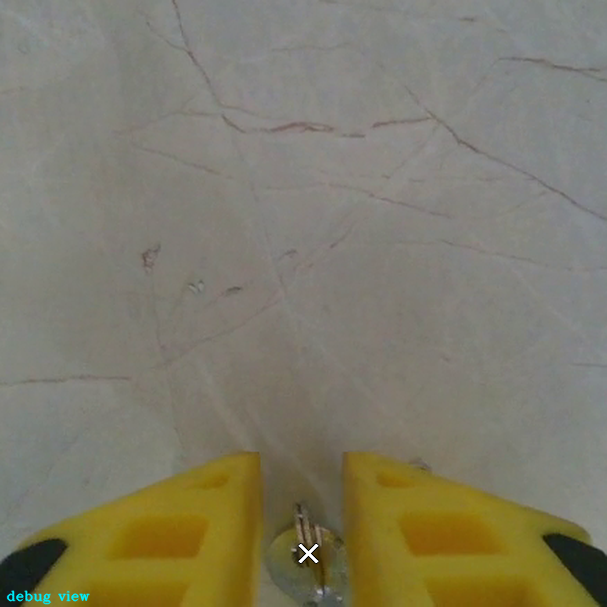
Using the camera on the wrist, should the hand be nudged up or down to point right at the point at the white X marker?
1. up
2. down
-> 2
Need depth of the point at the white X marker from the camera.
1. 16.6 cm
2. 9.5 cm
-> 2
